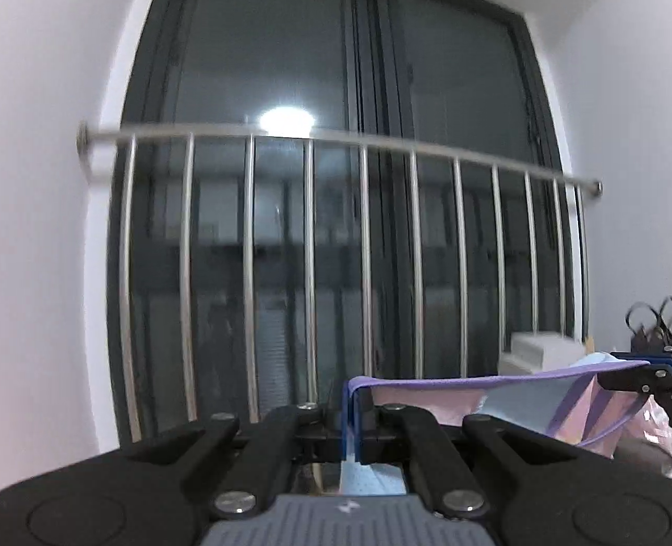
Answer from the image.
depth of the point at 534,296 (centimetres) ... 105
depth of the point at 547,150 (centimetres) ... 125
depth of the point at 394,200 (centimetres) ... 102
depth of the point at 499,4 (centimetres) ... 127
depth of the point at 314,8 (centimetres) ... 106
depth of the point at 223,186 (centimetres) ... 88
